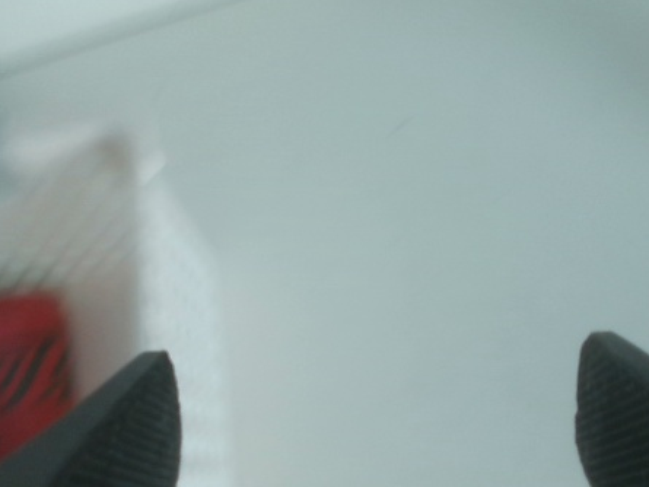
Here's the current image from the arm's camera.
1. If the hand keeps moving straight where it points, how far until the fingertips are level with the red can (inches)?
about 7.5 inches
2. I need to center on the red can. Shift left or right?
left
